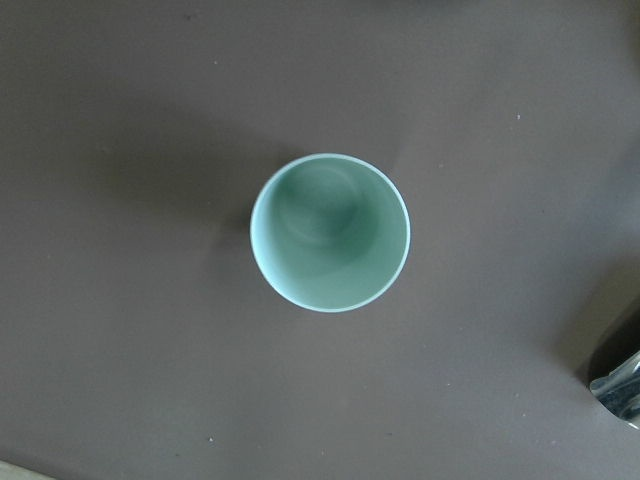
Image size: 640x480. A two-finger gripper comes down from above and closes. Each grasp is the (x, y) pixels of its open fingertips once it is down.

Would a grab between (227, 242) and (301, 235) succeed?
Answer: Yes

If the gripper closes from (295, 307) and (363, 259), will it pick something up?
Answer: No

